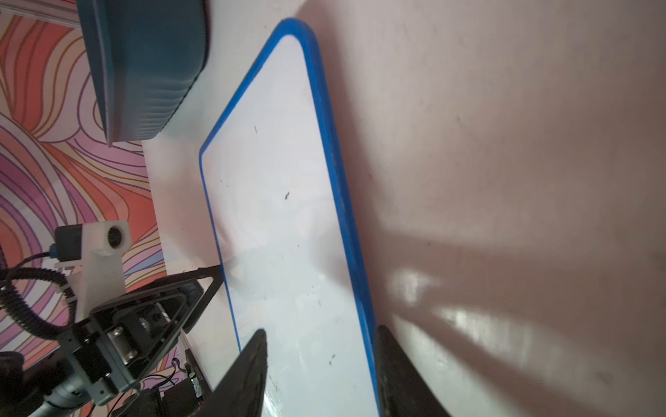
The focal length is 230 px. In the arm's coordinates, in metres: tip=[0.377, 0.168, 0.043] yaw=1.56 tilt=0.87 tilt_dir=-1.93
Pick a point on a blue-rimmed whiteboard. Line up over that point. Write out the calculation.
Blue-rimmed whiteboard: pixel (269, 157)
Where the gripper would land: (363, 314)
Error right in the image: about -0.068 m
Error up in the image: about 0.068 m
Image right, in the arm's axes = (cos(yaw), sin(yaw)) = (cos(1.56), sin(1.56)) = (0.011, 1.000)
Image up, in the arm's axes = (-sin(yaw), cos(yaw)) = (-1.000, 0.011)
Move = error right * image right + error up * image up = -0.068 * (0.011, 1.000) + 0.068 * (-1.000, 0.011) = (-0.069, -0.067) m
Target = tip + move = (0.377, 0.168) + (-0.069, -0.067) = (0.308, 0.101) m
Distance to move = sqrt((-0.069)^2 + (-0.067)^2) = 0.096 m
Already lined up (within 0.02 m)? 0.096 >= 0.02, so no
